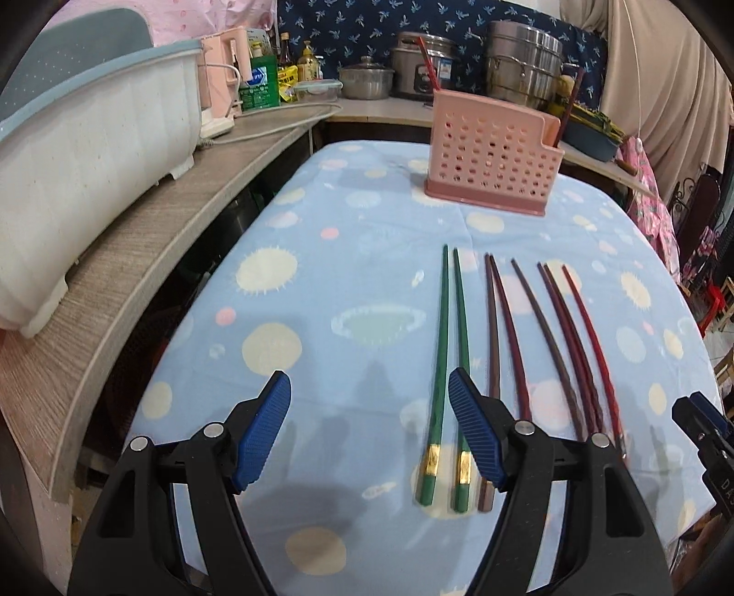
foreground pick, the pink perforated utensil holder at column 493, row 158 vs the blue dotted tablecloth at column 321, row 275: The blue dotted tablecloth
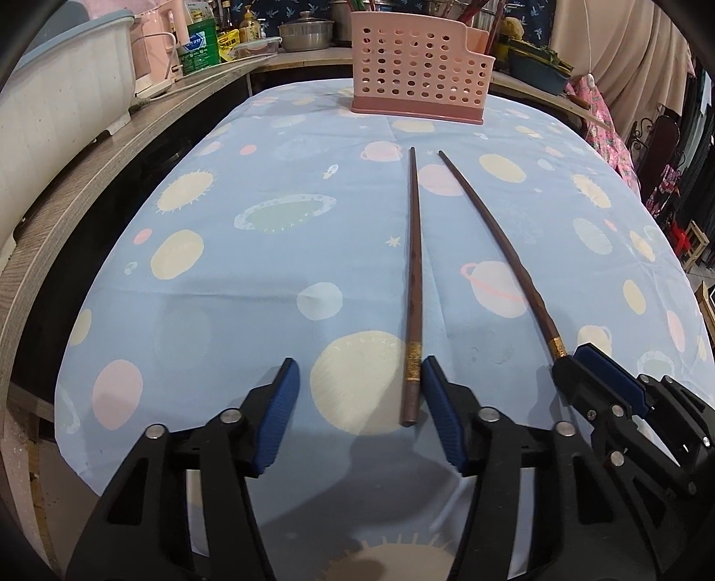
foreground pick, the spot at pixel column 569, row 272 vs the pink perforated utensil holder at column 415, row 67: The spot at pixel column 569, row 272
